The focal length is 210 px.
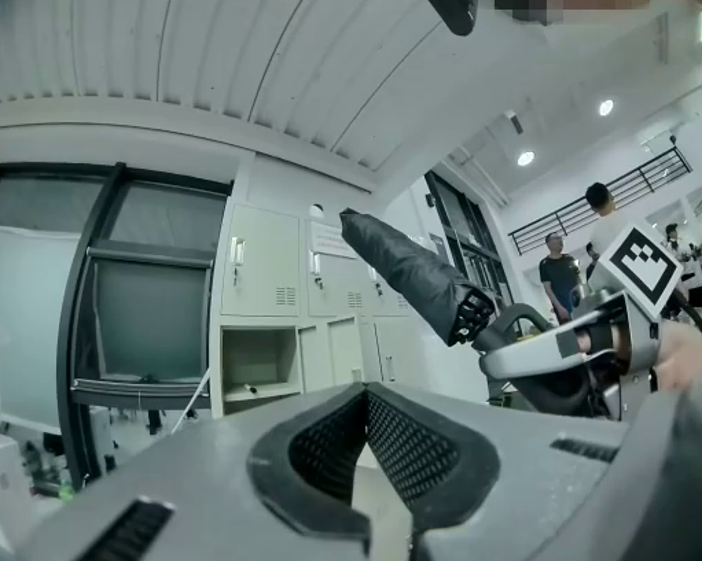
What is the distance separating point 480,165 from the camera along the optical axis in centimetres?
437.9

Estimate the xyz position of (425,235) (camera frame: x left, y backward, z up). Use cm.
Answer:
(-88.3, -235.8, 54.5)

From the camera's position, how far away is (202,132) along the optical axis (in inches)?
43.66

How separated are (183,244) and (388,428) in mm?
1748

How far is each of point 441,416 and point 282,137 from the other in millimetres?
1918

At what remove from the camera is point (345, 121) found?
1.44 m

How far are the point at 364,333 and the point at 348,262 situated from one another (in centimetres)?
31.9

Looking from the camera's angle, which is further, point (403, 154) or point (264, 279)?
point (403, 154)

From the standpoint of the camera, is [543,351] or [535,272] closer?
[543,351]

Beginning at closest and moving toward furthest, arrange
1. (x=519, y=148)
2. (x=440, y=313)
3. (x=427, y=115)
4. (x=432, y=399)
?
1. (x=432, y=399)
2. (x=440, y=313)
3. (x=427, y=115)
4. (x=519, y=148)

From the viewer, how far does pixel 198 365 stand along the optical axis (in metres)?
1.06

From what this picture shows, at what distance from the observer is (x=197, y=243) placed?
133.1 cm

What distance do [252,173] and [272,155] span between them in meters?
0.25

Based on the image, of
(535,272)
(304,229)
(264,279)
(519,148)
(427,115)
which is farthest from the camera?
(535,272)

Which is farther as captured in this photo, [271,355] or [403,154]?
[403,154]

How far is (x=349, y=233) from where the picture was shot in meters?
0.29

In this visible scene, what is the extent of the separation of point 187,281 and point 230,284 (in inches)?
33.26

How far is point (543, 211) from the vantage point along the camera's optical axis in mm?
4448

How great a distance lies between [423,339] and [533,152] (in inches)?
250.78

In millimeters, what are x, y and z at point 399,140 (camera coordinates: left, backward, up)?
(-424, -1638, 1271)

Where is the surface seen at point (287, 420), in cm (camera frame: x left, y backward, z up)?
(2.4, -6.7, -5.2)

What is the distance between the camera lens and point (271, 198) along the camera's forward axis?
1355mm

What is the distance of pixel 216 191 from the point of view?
1461mm
